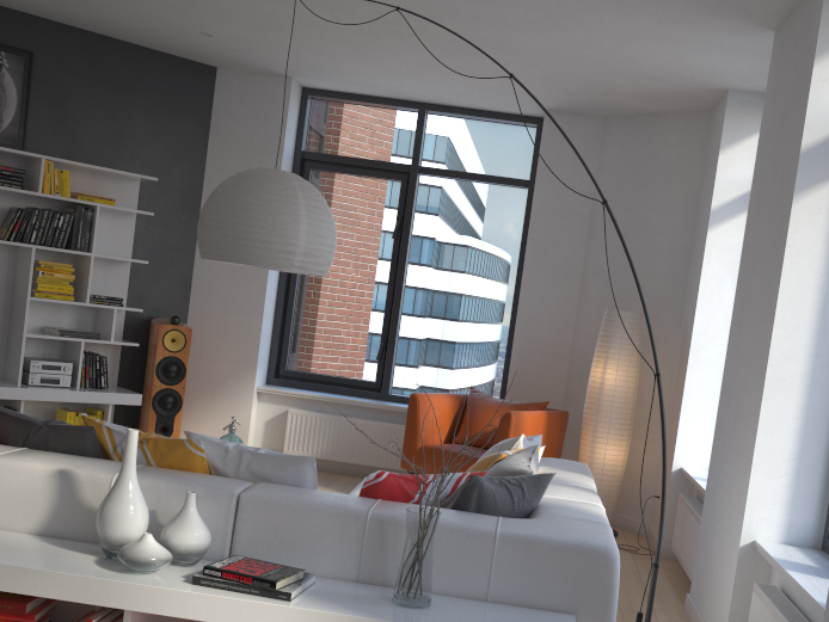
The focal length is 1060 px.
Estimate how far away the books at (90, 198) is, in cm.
745.8
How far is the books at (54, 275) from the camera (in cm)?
738.4
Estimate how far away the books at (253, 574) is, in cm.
314.6
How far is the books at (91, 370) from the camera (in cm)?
759.1
